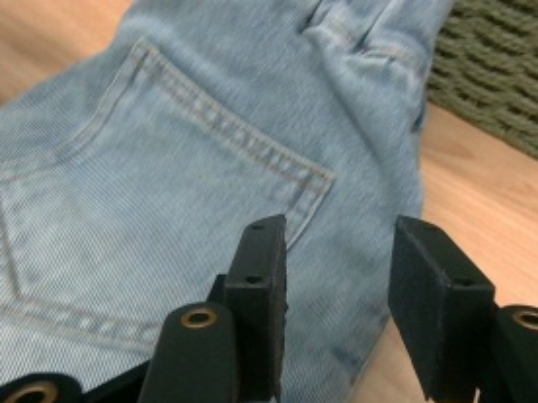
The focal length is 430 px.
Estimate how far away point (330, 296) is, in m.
0.135
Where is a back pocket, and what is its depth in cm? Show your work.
Pixel: (123, 246)
Endpoints: (2, 314), (242, 121)
Span in the image = √((242 - 2)² + (314 - 121)²) = 308 px
Physical span ≈ 10.2 cm
Depth = focal length × physical span / span in the image = 430 × 10.2 / 308 = 14.2 cm
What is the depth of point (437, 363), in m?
0.077
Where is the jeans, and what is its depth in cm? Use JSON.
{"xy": [238, 117], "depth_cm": 16.0}
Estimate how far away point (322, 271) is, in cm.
14.1
